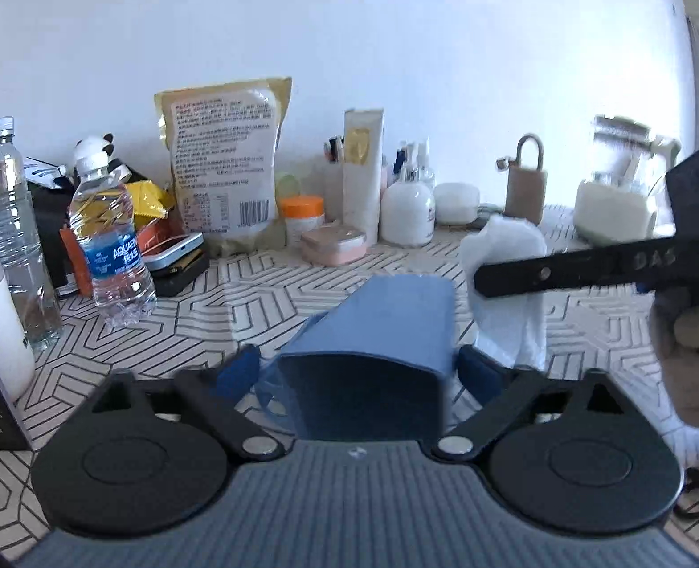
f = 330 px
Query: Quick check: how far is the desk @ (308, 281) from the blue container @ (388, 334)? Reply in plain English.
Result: Between the desk @ (308, 281) and the blue container @ (388, 334), the distance is 23.5 cm.
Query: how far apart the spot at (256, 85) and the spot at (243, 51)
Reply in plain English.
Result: A string stretched from the spot at (256, 85) to the spot at (243, 51) would measure 14.8 cm.
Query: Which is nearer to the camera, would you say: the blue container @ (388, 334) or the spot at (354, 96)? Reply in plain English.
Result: Of the two, the blue container @ (388, 334) and the spot at (354, 96), the one nearest the camera is the blue container @ (388, 334).
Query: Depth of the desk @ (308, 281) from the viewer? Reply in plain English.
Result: From where the picture was taken, the desk @ (308, 281) is about 35.0 cm away.
